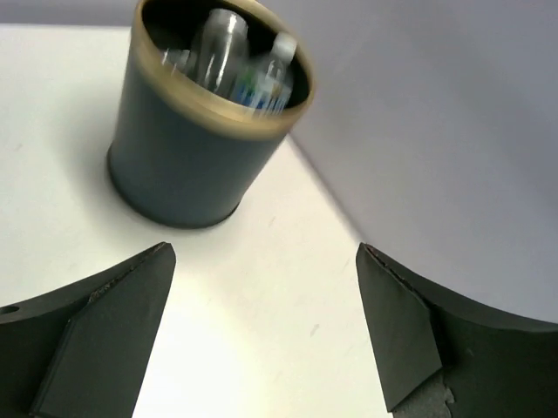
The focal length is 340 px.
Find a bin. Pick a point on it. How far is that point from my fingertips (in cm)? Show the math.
Where the fingertips would meet: at (264, 252), depth ≈ 14.9 cm
Bin: at (188, 151), depth ≈ 41.3 cm
Forward = object depth - fingertip depth = 41.3 - 14.9 = 26.4 cm
Right of the fingertips ≈ -10.3 cm
Down from the fingertips ≈ -9.2 cm
Distance = √(forward² + right² + down²) = √(26.4² + (-10.3)² + (-9.2)²) = 29.8 cm
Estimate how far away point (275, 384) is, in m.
0.48
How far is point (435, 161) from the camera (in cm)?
57.5
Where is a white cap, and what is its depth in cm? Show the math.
Position in the image: (285, 43)
Opposite edges: (274, 41), (295, 51)
Size in the image = √((295 - 274)² + (51 - 41)²) = 23 px
True size ≈ 3.0 cm
Depth = focal length × true size / size in the image = 340 × 3.0 / 23 = 44.3 cm
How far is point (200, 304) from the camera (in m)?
0.49
